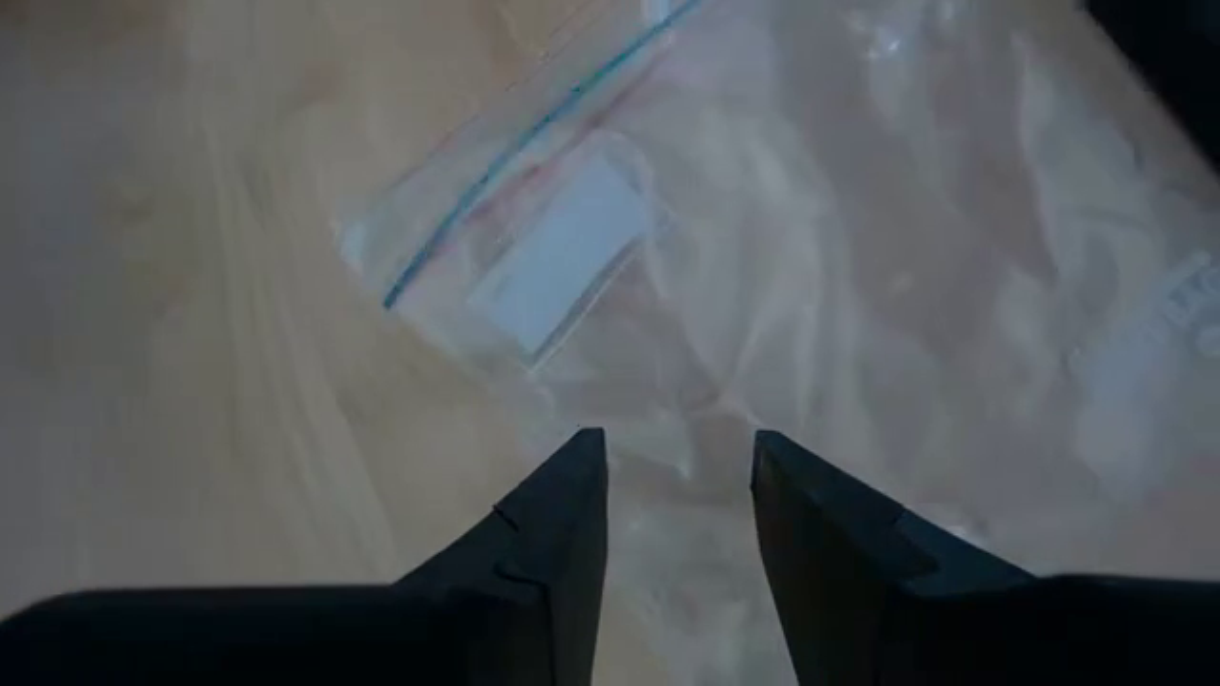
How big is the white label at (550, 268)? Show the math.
Actual size ~ 4.8 cm
Edge pixels: (498, 326), (626, 185)
Apparent size = sqrt((626 - 498)**2 + (326 - 185)**2) = 190 px
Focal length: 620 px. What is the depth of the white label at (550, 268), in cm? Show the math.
Distance from the camera = focal length * actual size / apparent size = 620 * 4.8 / 190 = 15.7 cm
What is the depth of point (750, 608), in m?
0.141
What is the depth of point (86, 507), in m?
0.166
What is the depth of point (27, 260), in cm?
17.8
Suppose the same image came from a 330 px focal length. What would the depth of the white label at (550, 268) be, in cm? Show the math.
Distance from the camera = focal length * actual size / apparent size = 330 * 4.8 / 190 = 8.3 cm
